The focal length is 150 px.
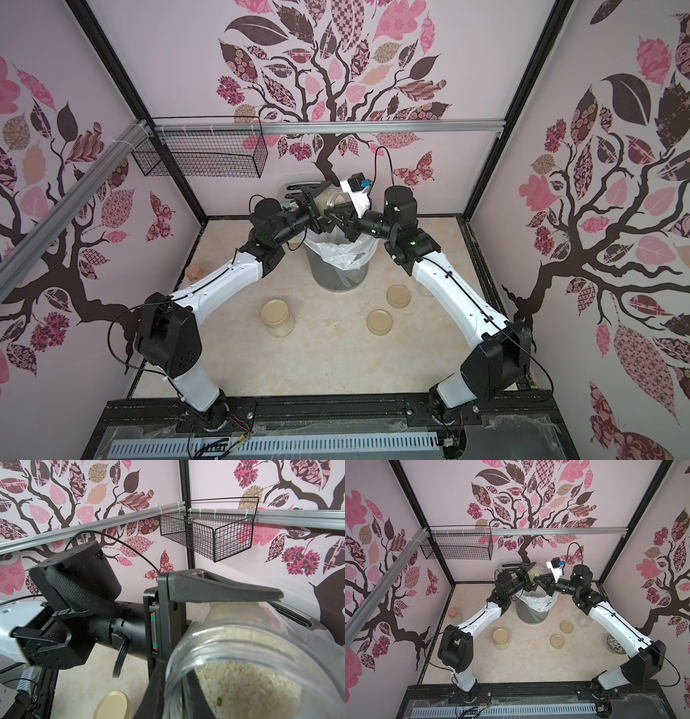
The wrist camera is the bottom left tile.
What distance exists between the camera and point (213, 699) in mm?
89

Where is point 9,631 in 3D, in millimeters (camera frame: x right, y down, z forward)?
(-178, 42, 161)

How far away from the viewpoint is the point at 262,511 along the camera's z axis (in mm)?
404

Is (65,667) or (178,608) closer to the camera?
(178,608)

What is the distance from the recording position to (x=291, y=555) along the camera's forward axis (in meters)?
0.404

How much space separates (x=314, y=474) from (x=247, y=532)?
0.592ft

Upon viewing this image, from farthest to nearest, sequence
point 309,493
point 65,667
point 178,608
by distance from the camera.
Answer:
point 309,493 → point 65,667 → point 178,608

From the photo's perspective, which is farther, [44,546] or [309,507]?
[44,546]

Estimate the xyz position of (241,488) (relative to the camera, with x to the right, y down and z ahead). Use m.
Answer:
(0.221, -0.298, 0.447)

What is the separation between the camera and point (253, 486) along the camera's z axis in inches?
16.36

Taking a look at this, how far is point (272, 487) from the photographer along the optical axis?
378 millimetres

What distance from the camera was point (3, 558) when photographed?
491 mm

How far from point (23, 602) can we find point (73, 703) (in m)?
0.440

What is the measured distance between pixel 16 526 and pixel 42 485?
154 millimetres

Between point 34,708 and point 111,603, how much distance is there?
58.6 cm

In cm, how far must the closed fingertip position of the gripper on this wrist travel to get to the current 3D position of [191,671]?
2.2

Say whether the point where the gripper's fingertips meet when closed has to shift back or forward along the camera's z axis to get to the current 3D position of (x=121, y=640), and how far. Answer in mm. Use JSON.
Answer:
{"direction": "forward", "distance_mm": 49}

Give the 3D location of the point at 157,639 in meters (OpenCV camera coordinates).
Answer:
(-0.013, 0.039, 0.123)

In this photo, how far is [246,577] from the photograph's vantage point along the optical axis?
1.825ft

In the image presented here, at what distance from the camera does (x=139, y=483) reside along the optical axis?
22.55 inches

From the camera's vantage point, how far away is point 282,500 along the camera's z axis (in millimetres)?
371

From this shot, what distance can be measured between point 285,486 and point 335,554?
0.193 metres

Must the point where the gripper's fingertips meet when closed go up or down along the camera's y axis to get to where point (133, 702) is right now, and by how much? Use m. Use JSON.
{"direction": "down", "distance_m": 0.273}

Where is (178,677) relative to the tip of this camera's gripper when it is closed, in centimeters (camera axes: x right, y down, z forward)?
(0.2, -0.6, -2.1)

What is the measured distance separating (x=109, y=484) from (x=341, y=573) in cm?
73.8

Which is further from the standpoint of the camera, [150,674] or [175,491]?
[175,491]

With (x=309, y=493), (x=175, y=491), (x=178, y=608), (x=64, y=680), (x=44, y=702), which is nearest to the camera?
(x=178, y=608)
